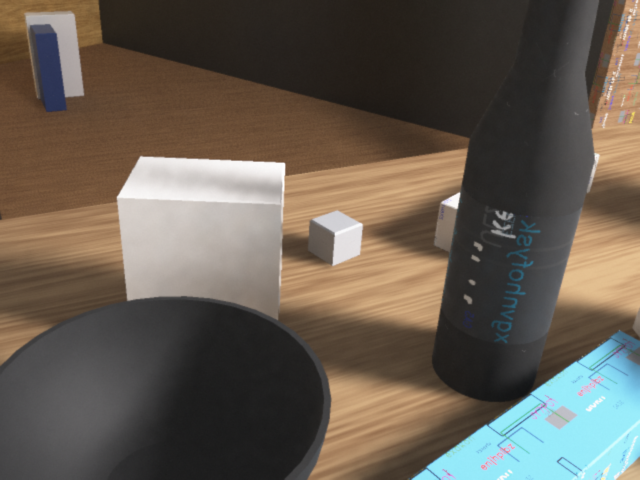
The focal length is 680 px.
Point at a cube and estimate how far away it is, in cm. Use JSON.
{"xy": [334, 237], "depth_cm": 47.7}
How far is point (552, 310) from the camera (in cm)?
35.8
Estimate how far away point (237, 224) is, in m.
0.37
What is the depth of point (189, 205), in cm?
36.0
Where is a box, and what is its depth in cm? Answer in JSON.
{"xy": [204, 230], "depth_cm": 36.7}
